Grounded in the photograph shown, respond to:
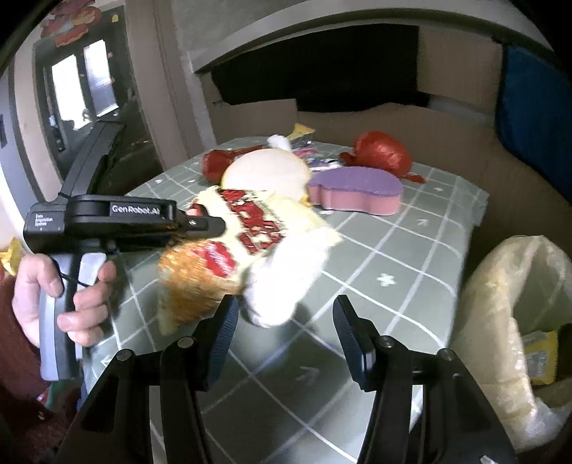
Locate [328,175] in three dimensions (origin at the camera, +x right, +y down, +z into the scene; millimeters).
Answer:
(50, -78, 244)

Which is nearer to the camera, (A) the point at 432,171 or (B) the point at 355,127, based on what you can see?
(A) the point at 432,171

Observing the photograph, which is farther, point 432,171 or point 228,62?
point 228,62

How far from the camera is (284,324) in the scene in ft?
0.495

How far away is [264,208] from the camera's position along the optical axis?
21.5 centimetres

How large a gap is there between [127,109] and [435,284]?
3.473 feet

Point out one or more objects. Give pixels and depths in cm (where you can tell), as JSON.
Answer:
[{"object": "snack bag", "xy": [250, 228], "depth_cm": 20.2}, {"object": "purple-pink sponge", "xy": [357, 189], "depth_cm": 22.0}, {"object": "green chequered tablecloth", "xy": [393, 250], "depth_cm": 18.9}, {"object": "pale liner", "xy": [500, 303]}, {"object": "knotted red plastic bag", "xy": [384, 151], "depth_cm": 23.9}]

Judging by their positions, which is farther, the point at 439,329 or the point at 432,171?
the point at 432,171

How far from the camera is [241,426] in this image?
9.5 centimetres

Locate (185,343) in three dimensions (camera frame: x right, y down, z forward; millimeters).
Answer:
(-38, 39, 71)

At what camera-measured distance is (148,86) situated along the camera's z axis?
556 millimetres

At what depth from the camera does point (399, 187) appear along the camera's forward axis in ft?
0.717

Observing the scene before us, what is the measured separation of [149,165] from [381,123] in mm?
1086

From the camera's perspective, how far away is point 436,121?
0.866 ft

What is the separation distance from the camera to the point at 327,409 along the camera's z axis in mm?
100

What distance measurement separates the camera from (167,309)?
0.512ft

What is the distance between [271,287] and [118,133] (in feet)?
0.560

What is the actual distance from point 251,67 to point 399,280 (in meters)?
0.621
